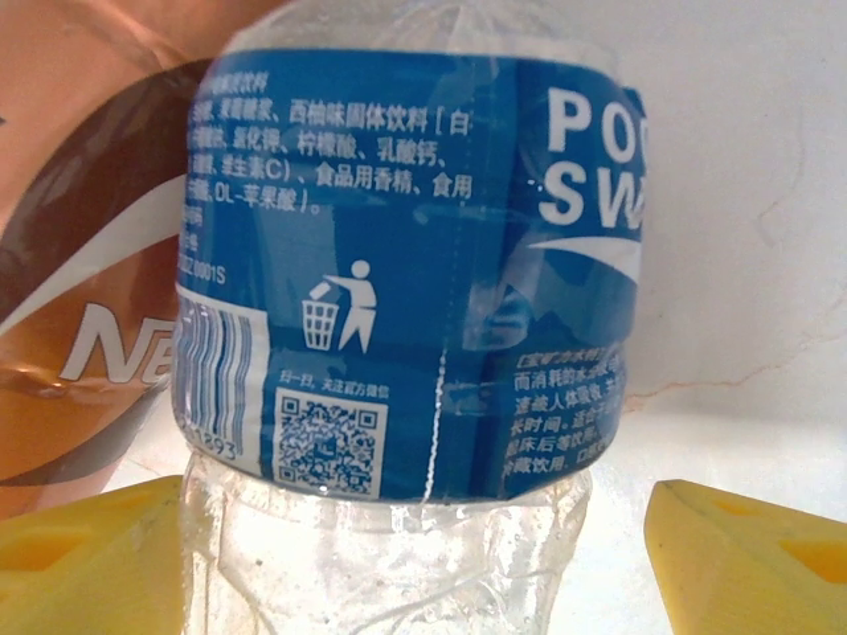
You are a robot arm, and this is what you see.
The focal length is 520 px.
Q: Based on the wrist camera, what up or down move of the end effector aligns it with the Pocari Sweat bottle at (410, 265)?
[A] 0.052 m down [B] 0.052 m up
A: [B]
Q: Relative to the gripper, how far over to the left or right is the Pocari Sweat bottle at (410, 265) in m?
A: 0.002 m left
